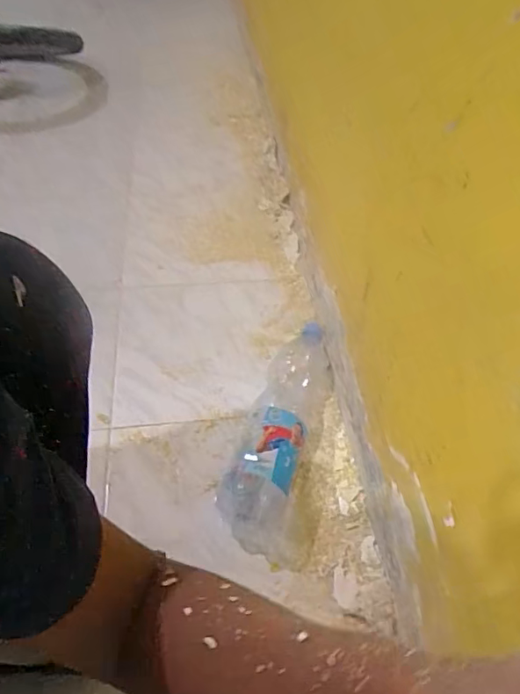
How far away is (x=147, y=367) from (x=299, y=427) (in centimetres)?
29.0

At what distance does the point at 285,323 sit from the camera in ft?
3.040

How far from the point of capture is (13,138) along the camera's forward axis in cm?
133.0

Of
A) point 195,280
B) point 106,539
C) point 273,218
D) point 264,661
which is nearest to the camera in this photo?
point 264,661

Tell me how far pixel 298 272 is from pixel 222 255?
171mm

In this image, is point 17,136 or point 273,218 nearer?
point 273,218

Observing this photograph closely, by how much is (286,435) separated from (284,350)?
0.723 ft

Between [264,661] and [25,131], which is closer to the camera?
[264,661]

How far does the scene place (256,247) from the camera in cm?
107.6

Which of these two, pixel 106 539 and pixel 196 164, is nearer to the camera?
pixel 106 539

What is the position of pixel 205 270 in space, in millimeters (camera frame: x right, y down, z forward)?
(-105, -147, 1020)

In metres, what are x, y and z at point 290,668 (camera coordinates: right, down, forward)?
(0.012, 0.129, 0.214)

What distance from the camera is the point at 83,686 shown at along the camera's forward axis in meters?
0.561

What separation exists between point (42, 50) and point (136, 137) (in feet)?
1.167

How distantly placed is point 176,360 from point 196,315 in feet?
0.336

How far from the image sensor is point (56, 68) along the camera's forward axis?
1.449 m

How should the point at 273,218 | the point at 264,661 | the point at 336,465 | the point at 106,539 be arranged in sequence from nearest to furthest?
the point at 264,661, the point at 106,539, the point at 336,465, the point at 273,218

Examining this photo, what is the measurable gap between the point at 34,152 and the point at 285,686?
54.48 inches

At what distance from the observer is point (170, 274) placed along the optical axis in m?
1.027

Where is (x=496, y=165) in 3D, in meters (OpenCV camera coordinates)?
(0.149, -0.114, 0.335)

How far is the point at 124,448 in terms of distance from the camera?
758 mm

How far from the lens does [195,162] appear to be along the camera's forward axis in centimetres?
142.3

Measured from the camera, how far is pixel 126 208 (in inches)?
45.77
